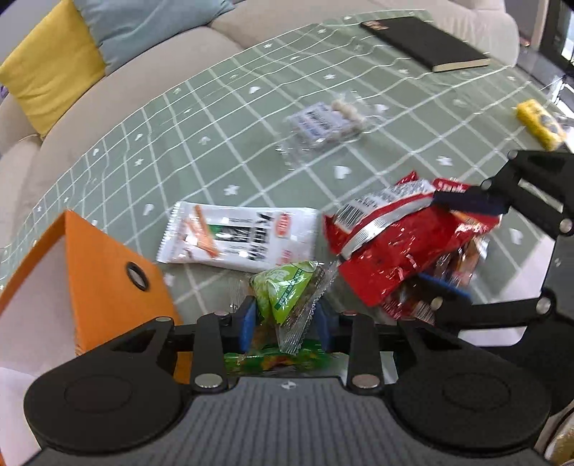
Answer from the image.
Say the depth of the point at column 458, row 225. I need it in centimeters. It's 14.2 centimeters away.
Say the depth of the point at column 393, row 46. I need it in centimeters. It's 32.7 centimeters away.
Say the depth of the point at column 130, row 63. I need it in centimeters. It's 55.3 centimeters away.
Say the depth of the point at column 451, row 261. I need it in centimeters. It's 14.7 centimeters away.
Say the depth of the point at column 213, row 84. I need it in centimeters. It's 37.6 centimeters away.
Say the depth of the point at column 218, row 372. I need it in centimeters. It's 6.4 centimeters away.
